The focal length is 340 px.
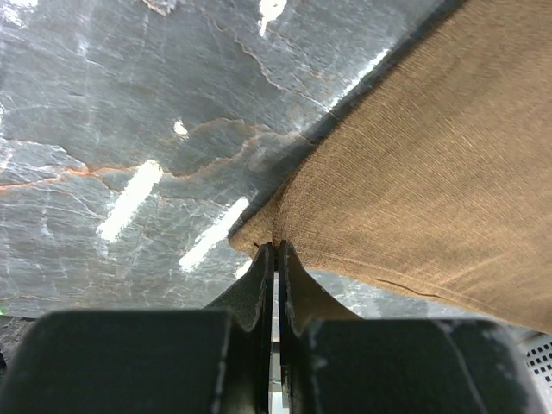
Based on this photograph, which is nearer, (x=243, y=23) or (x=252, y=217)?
(x=243, y=23)

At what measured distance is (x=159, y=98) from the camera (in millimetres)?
108

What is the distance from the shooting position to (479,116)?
145 mm

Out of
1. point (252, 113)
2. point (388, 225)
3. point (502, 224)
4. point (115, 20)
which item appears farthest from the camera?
point (502, 224)

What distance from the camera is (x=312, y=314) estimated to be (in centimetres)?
7.6

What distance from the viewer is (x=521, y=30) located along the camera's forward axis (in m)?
0.117

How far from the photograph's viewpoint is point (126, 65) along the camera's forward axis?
9.8 centimetres

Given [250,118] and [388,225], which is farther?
[388,225]

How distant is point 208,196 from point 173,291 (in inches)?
3.32

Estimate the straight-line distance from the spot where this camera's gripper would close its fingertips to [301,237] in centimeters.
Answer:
3.3

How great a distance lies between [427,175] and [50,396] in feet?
0.559

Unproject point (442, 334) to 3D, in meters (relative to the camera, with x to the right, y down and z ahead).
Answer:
(0.016, 0.012, 0.032)

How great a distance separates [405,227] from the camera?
0.198 m

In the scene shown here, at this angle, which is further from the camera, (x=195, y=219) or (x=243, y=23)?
(x=195, y=219)

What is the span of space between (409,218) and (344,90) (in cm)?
9.9

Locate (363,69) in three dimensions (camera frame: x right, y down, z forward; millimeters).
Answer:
(28, -48, 115)

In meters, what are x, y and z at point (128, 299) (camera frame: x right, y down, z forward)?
(-0.090, 0.053, 0.197)

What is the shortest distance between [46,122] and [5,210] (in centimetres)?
4.9

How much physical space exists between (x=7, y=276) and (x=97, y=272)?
0.124 ft

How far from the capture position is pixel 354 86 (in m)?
0.120

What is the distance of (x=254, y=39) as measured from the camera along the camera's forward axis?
0.100 meters

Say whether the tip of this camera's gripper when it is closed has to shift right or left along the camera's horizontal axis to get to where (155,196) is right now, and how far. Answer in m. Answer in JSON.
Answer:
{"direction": "left", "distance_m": 0.050}

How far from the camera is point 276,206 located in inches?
6.29

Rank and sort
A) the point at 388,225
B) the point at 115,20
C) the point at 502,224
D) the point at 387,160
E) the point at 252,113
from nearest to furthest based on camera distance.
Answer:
the point at 115,20 < the point at 252,113 < the point at 387,160 < the point at 388,225 < the point at 502,224

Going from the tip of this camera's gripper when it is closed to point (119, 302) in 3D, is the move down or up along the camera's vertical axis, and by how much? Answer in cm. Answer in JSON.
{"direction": "down", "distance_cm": 3.6}

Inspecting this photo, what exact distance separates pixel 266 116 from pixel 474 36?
0.252 feet

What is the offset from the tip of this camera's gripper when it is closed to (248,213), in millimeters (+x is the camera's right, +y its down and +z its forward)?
(-13, -16, 11)
